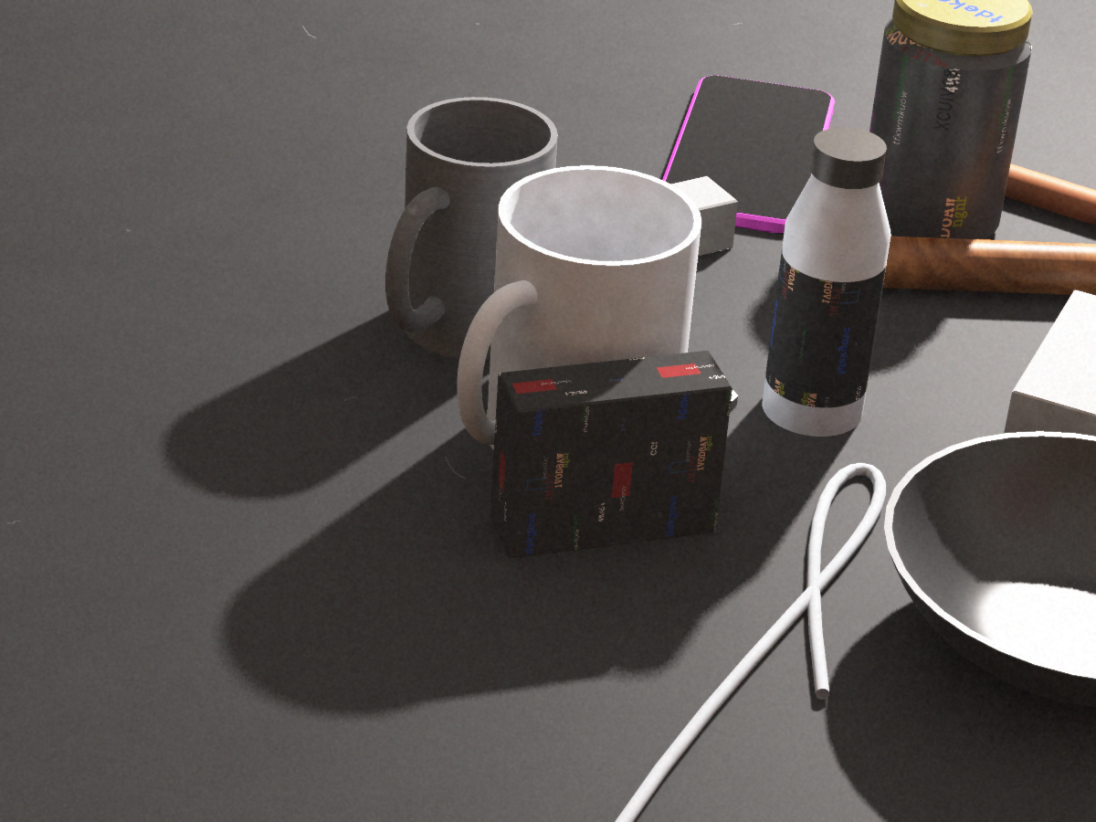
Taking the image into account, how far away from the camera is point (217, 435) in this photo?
40.45 inches

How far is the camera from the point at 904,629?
0.94 m

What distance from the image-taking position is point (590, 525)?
969mm

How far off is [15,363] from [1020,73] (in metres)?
0.49

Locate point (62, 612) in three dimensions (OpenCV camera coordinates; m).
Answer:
(-0.184, 0.077, 0.923)

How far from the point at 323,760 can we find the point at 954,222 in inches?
18.69

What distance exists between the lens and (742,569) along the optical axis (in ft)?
3.19

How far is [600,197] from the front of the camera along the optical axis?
1024 mm

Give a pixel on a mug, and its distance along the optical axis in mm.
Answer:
(578, 294), 959 mm

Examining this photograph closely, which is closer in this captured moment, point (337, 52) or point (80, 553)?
point (80, 553)

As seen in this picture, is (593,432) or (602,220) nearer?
(593,432)

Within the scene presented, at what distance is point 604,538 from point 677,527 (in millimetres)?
31

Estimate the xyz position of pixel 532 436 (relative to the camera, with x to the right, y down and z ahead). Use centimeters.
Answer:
(-0.6, 1.0, 93.6)

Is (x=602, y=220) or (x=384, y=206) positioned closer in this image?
(x=602, y=220)

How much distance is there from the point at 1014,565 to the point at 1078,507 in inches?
1.49

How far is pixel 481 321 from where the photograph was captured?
95.3 centimetres

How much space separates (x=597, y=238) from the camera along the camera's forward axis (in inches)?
40.75

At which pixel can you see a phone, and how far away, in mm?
(752,144), 1262 mm

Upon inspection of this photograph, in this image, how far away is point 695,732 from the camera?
0.88 m
